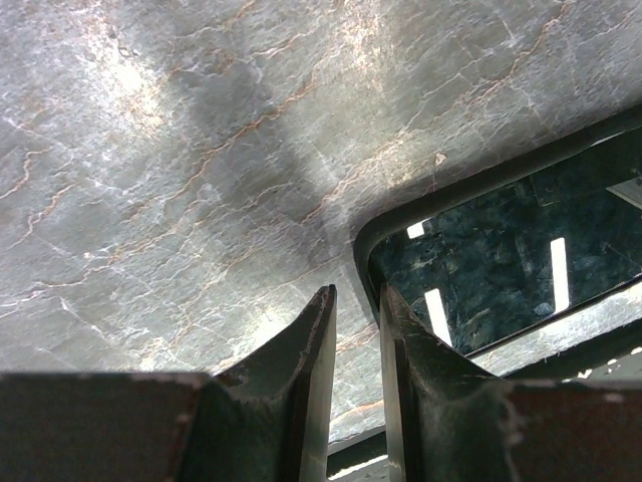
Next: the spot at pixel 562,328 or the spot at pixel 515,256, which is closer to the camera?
The spot at pixel 515,256 is closest.

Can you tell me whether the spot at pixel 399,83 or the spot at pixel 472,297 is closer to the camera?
It looks like the spot at pixel 399,83 is nearer.

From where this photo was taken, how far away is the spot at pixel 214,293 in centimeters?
Approximately 15.3 cm.

